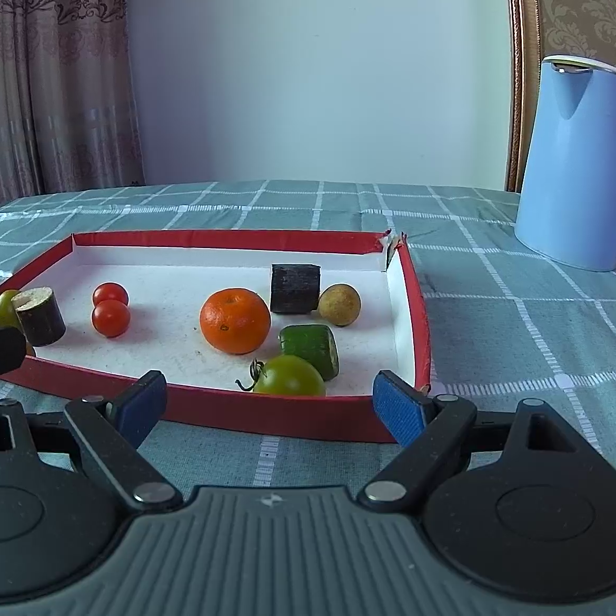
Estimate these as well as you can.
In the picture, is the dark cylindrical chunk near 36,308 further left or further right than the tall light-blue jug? left
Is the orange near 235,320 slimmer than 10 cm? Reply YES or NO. YES
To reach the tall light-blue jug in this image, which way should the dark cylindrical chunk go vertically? up
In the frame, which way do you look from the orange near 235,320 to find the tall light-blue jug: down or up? up
